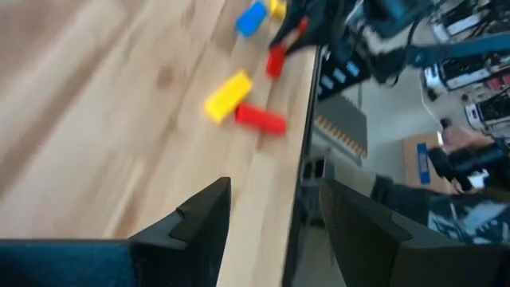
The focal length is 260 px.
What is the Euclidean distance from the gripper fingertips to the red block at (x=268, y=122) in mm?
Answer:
298 millimetres
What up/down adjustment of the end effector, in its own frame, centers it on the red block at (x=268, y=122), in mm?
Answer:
Down: 47 millimetres
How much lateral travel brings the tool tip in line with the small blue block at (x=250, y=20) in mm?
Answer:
Left: 22 millimetres
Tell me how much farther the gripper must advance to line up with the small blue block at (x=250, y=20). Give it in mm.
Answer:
381 millimetres
